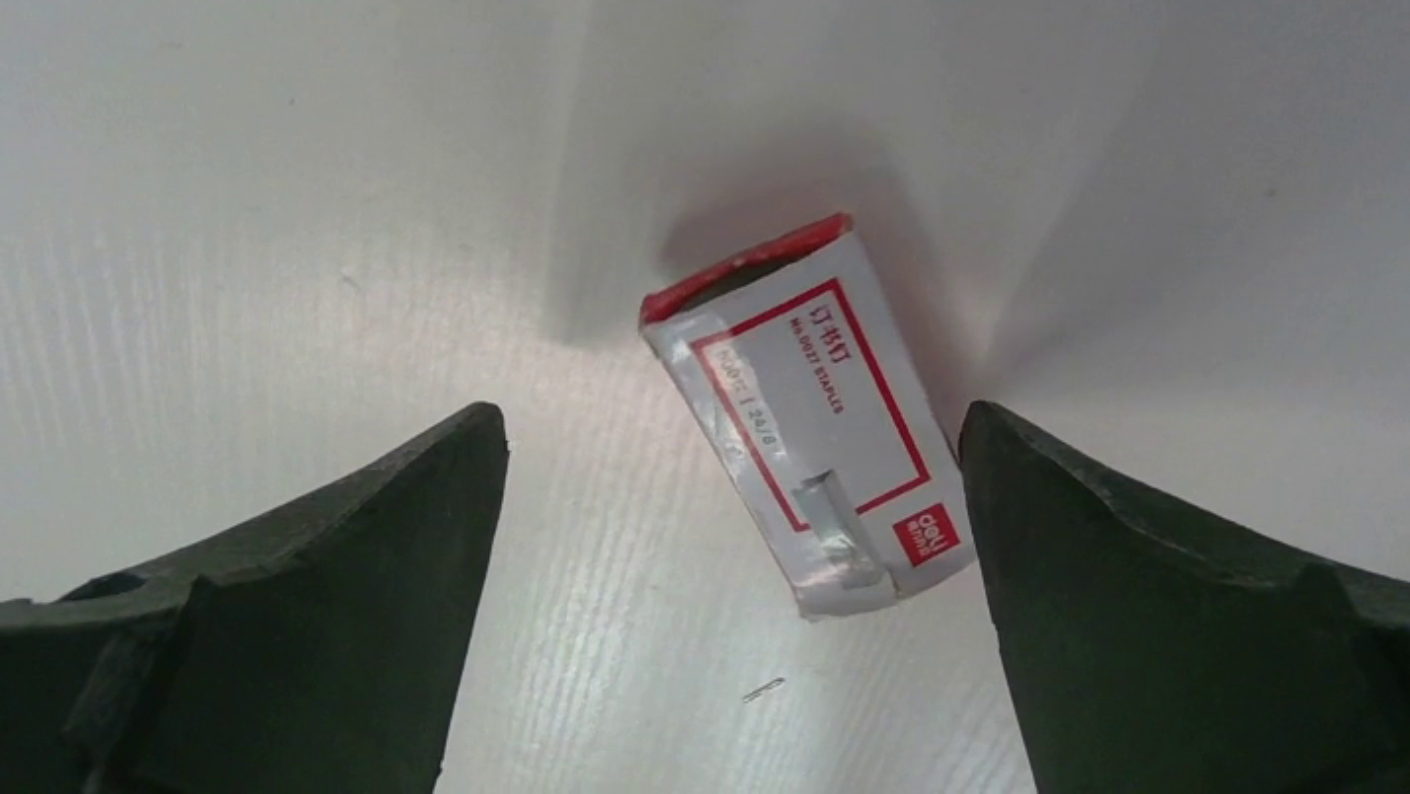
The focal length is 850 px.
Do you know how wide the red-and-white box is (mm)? Somewhere near 35 millimeters.
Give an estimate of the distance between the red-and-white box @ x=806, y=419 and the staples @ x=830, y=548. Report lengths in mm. Close to 25 millimeters.
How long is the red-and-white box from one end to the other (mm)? It comes to about 67 millimeters.
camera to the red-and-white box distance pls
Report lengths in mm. 136 millimeters or so.
